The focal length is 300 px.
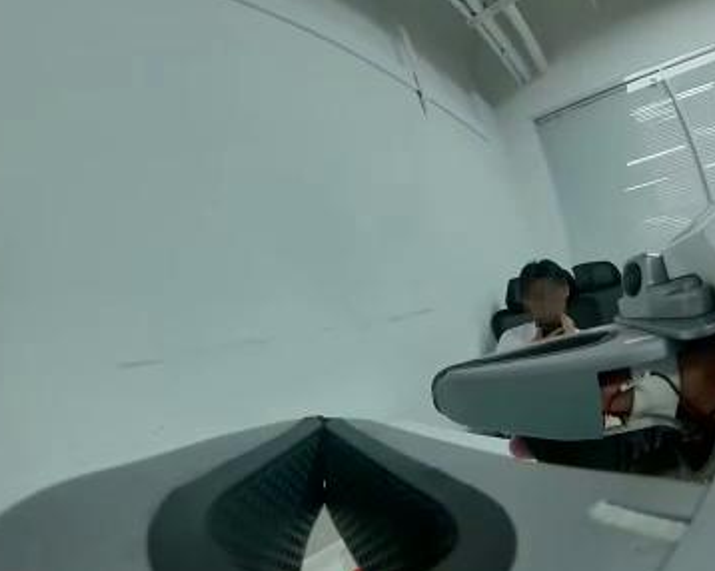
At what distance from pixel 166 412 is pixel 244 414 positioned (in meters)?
0.167

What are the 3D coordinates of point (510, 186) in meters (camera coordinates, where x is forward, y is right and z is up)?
(2.215, 1.219, 0.767)

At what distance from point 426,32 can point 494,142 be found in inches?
38.88

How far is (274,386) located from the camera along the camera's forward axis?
66.0cm

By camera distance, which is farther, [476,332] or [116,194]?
[476,332]

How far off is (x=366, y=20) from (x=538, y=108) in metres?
1.744

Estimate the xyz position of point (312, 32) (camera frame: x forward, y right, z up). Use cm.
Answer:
(94.3, -15.1, 98.1)

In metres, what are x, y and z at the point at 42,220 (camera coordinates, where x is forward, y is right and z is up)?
(0.366, -0.559, 0.113)

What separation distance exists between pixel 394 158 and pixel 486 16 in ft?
4.631

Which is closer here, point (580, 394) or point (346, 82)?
point (580, 394)

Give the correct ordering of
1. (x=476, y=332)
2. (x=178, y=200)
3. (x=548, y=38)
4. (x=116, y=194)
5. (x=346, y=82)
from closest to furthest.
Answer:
(x=116, y=194), (x=178, y=200), (x=346, y=82), (x=476, y=332), (x=548, y=38)

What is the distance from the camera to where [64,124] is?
390 mm

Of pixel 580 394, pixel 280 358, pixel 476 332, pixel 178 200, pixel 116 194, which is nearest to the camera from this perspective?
pixel 580 394

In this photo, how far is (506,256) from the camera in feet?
6.047

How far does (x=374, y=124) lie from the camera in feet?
3.574

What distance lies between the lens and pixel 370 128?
3.491ft

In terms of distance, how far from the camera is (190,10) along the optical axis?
60.1 centimetres

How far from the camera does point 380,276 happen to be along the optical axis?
3.173 feet

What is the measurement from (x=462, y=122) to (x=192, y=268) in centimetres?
188.0

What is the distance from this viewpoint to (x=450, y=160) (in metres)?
1.499

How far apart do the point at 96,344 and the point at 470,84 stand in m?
2.846

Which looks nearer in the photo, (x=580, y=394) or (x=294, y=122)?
(x=580, y=394)

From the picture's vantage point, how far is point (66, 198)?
0.399m
